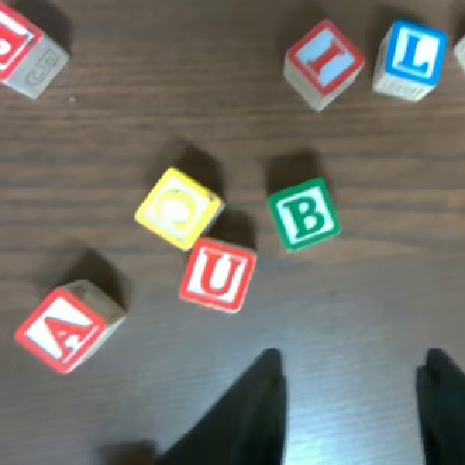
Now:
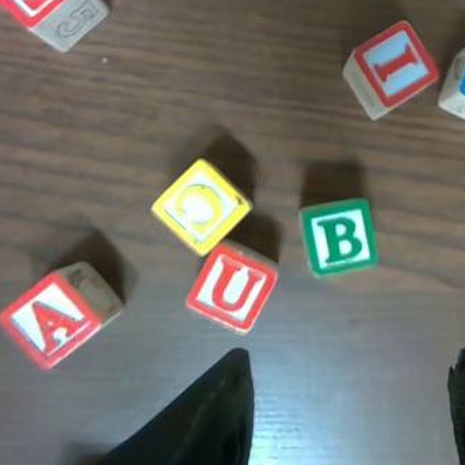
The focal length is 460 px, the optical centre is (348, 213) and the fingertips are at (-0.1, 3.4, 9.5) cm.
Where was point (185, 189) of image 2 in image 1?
[161, 196]
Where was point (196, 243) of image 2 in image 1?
[179, 240]
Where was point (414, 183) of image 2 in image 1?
[365, 161]
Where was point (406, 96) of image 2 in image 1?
[340, 84]
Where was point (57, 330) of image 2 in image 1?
[69, 338]
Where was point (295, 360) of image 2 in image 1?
[287, 334]
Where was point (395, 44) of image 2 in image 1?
[321, 41]
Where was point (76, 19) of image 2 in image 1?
[42, 67]
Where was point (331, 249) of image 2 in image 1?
[298, 226]
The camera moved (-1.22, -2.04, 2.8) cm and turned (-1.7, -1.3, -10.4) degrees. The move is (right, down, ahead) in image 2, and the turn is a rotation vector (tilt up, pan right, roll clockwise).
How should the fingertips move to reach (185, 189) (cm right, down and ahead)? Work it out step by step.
Match in image 1: (161, 196)
Lens distortion: small
Corrected for the turn = (161, 196) rotated by (1.7, 1.3, 10.4) degrees = (180, 150)
Shift in y = 150 − 189 = -39 px
Pixels from centre = 150 − 213 = -63 px
Depth = (focal length × move down − pixels from centre × move ahead) ÷ shift = (460 × (-2.04) − (-63) × 2.8) ÷ (-39) = (-938.4 − (-176.4)) ÷ (-39) = -762 ÷ (-39) = 19.5 cm
Right of the camera = (x − centre x) × depth ÷ focal length = (185 − 348) × 19.5 ÷ 460 = -6.9 cm
Down from the camera = (y − centre y) × depth ÷ focal length = (189 − 213) × 19.5 ÷ 460 = -1.0 cm
From the fingertips = (right, down, depth) − fingertips = (-6.9, -1.0, 19.5) − (-0.1, 3.4, 9.5) = (-6.8, -4.4, 10.0) cm
Between the fingers? no
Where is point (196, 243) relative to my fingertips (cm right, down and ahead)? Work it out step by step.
Match in image 1: (179, 240)
Lens distortion: small
Corrected for the turn = (179, 240) rotated by (1.7, 1.3, 10.4) degrees = (190, 197)
Shift in y = 197 − 243 = -46 px
Pixels from centre = 197 − 213 = -16 px
Depth = (focal length × move down − pixels from centre × move ahead) ÷ shift = (460 × (-2.04) − (-16) × 2.8) ÷ (-46) = (-938.4 − (-44.8)) ÷ (-46) = -893.6 ÷ (-46) = 19.4 cm
Right of the camera = (x − centre x) × depth ÷ focal length = (196 − 348) × 19.4 ÷ 460 = -6.4 cm
Down from the camera = (y − centre y) × depth ÷ focal length = (243 − 213) × 19.4 ÷ 460 = 1.3 cm
From the fingertips = (right, down, depth) − fingertips = (-6.4, 1.3, 19.4) − (-0.1, 3.4, 9.5) = (-6.3, -2.1, 9.9) cm
Between the fingers? no
